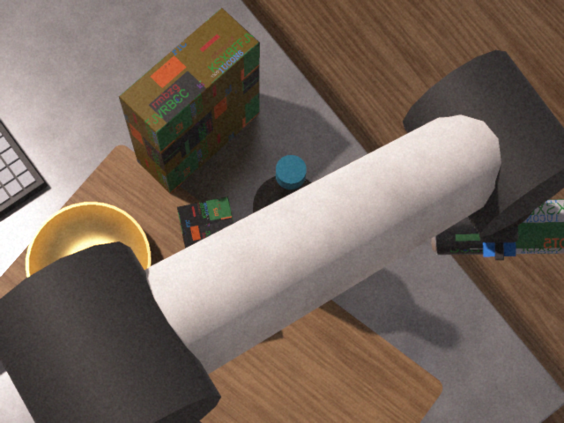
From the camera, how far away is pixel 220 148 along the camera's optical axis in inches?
55.46

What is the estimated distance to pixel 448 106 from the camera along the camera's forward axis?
844 millimetres

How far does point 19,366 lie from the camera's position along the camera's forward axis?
0.64 m

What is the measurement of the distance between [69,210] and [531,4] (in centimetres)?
140.8

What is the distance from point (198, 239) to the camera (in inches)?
51.07

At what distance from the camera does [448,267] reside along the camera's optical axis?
1.37 metres

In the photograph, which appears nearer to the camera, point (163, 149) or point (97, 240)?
point (163, 149)

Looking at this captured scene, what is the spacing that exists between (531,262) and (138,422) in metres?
1.72

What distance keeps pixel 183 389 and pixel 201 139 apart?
2.392ft

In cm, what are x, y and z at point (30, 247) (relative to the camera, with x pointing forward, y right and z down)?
(132.8, -30.2, 4.3)

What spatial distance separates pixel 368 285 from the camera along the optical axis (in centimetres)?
135.8

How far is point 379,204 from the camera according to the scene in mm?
756

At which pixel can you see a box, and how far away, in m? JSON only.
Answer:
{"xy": [194, 100], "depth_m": 1.213}

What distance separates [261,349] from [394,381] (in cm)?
16.3

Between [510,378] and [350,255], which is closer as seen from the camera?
[350,255]

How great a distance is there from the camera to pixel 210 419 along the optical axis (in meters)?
1.30

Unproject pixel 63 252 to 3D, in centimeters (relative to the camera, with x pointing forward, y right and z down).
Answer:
(135.8, -26.8, 5.0)

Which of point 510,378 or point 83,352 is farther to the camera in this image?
point 510,378
